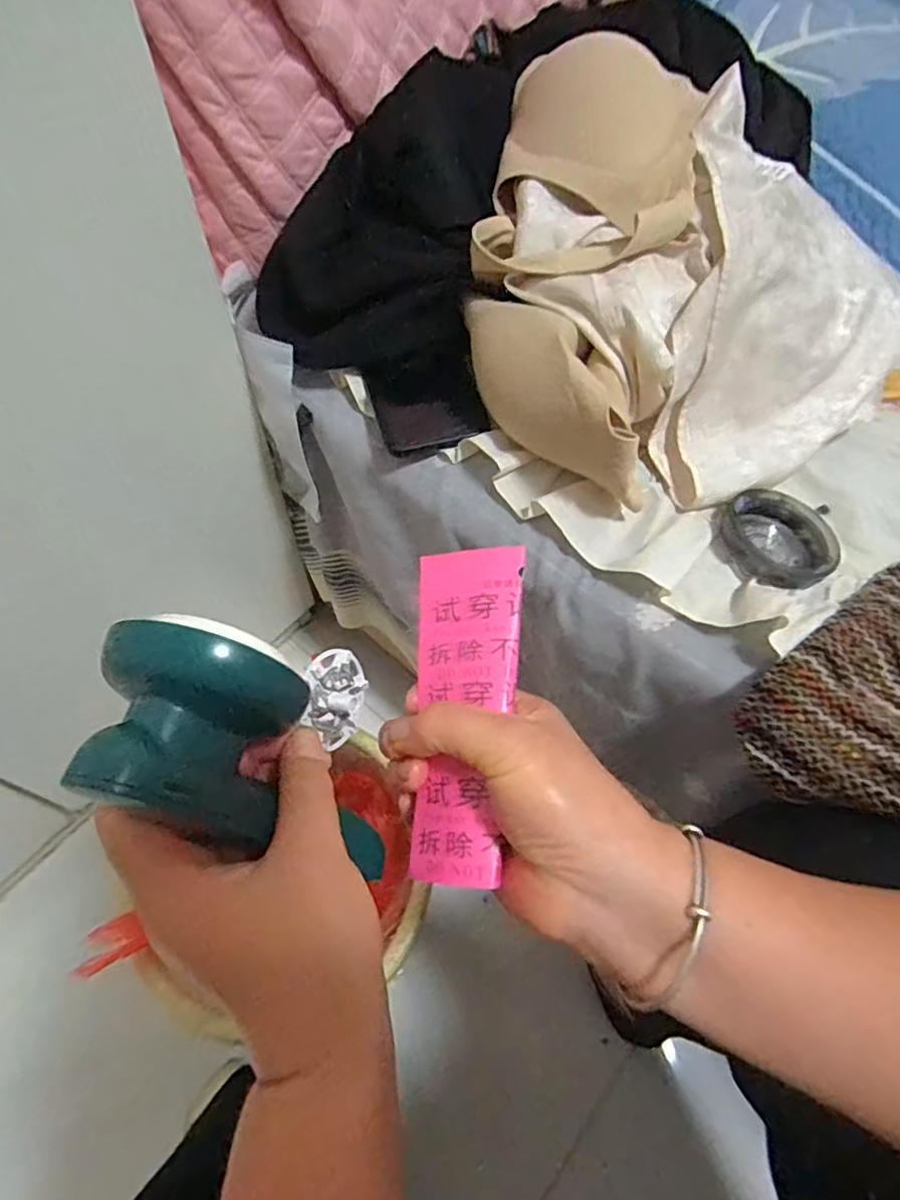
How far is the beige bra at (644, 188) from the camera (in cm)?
42.7
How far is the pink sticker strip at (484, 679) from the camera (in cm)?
27.8
